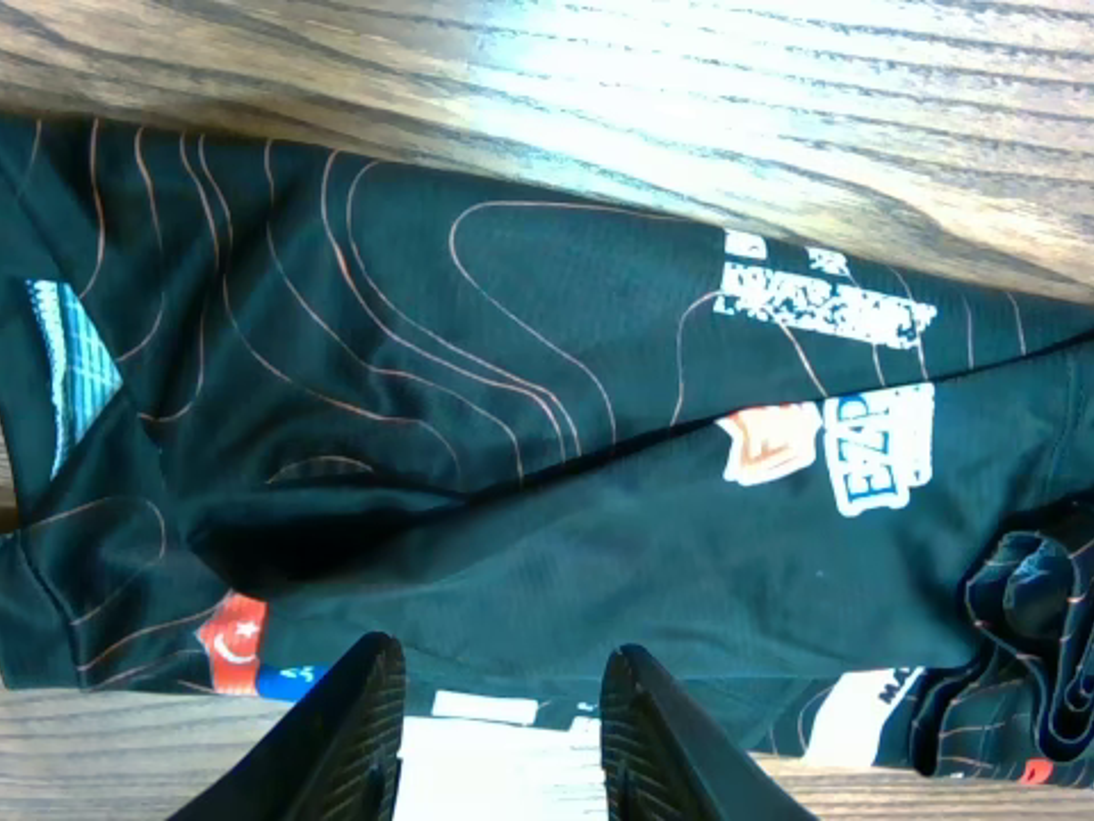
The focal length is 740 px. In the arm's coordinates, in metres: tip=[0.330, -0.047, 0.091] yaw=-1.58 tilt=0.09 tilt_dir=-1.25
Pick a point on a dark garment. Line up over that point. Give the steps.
Dark garment: pixel (377, 379)
Going straight down, the gripper lands at: (474, 403)
Gap right in the image ≈ -0.022 m
Gap up in the image ≈ 0.007 m
Image right, in the arm's axes = (cos(yaw), sin(yaw)) = (cos(-1.58), sin(-1.58)) = (-0.009, -1.000)
Image up, in the arm's axes = (-sin(yaw), cos(yaw)) = (1.000, -0.009)
Move = gap right × image right + gap up × image up = -0.022 × (-0.009, -1.000) + 0.007 × (1.000, -0.009) = (0.007, 0.022) m
Target = tip + move = (0.330, -0.047) + (0.007, 0.022) = (0.337, -0.025) m
Length of the move = √(0.007² + 0.022²) = 0.023 m
Lined up already (within 0.02 m)? 0.023 ≥ 0.02, so no
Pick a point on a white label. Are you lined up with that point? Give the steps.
White label: pixel (456, 705)
Going straight down, the gripper lands at: (474, 403)
Gap right in the image ≈ -0.006 m
Gap up in the image ≈ -0.103 m
Image right, in the arm's axes = (cos(yaw), sin(yaw)) = (cos(-1.58), sin(-1.58)) = (-0.009, -1.000)
Image up, in the arm's axes = (-sin(yaw), cos(yaw)) = (1.000, -0.009)
Move = gap right × image right + gap up × image up = -0.006 × (-0.009, -1.000) + (-0.103) × (1.000, -0.009) = (-0.103, 0.007) m
Target = tip + move = (0.330, -0.047) + (-0.103, 0.007) = (0.227, -0.040) m
Length of the move = √((-0.103)² + 0.007²) = 0.103 m
Lined up (within 0.02 m)? 0.103 ≥ 0.02, so no
